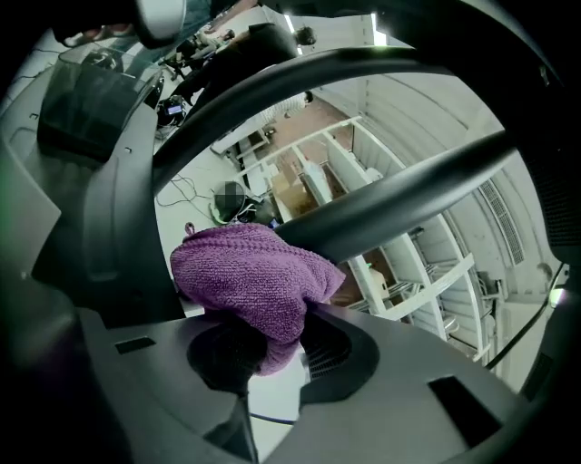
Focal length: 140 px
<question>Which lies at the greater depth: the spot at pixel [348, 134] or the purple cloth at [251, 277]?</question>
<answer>the spot at pixel [348, 134]</answer>
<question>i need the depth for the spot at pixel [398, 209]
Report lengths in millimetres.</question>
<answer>81 millimetres</answer>
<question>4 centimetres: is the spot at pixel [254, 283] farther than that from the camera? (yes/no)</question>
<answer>yes</answer>
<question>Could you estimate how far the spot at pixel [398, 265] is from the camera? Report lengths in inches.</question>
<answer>46 inches</answer>
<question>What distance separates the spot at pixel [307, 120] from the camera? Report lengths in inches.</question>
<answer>99 inches</answer>
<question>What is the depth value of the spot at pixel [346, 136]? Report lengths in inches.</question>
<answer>83 inches</answer>
